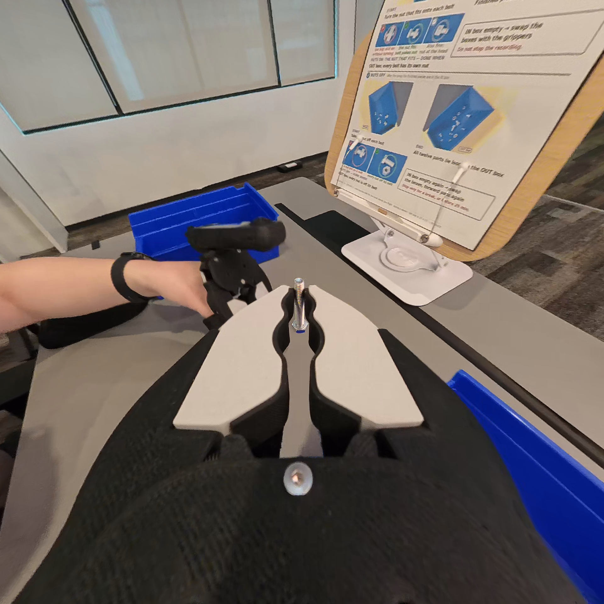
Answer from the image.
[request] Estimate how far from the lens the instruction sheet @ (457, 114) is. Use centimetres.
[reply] About 29.9 centimetres from the camera.
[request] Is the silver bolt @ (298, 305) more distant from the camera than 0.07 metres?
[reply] yes
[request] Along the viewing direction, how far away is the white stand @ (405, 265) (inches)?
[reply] Its depth is about 19.7 inches.
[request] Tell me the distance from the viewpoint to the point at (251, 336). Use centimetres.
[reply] Somewhere near 9.3 centimetres.
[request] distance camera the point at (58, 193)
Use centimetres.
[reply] Estimated at 220.5 centimetres.
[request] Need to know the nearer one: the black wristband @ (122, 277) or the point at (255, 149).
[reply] The black wristband @ (122, 277) is the nearer one.
